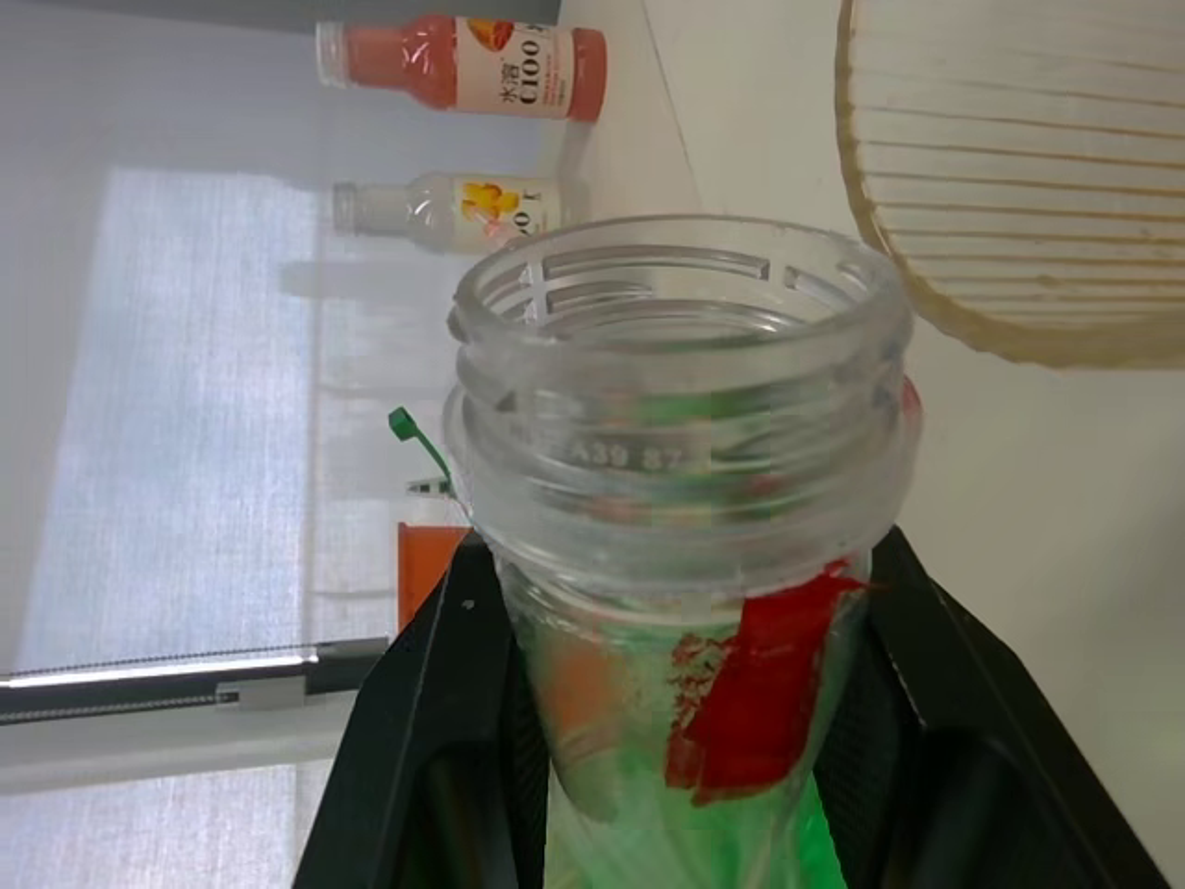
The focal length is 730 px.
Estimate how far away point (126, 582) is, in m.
0.703
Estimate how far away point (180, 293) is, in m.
0.821
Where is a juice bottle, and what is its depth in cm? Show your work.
Pixel: (484, 65)
Opposite edges: (317, 50), (606, 77)
Size in pixels = √((606 − 317)² + (77 − 50)²) = 290 px
True size ≈ 20.0 cm
Distance from the camera = focal length × true size / size in pixels = 730 × 20.0 / 290 = 50.3 cm
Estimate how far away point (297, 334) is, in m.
0.841
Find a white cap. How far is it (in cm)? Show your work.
Pixel: (363, 208)
Opposite edges: (332, 208), (408, 208)
Size in pixels = 408 − 332 = 76 px
True size ≈ 5.7 cm
Distance from the camera = focal length × true size / size in pixels = 730 × 5.7 / 76 = 54.8 cm
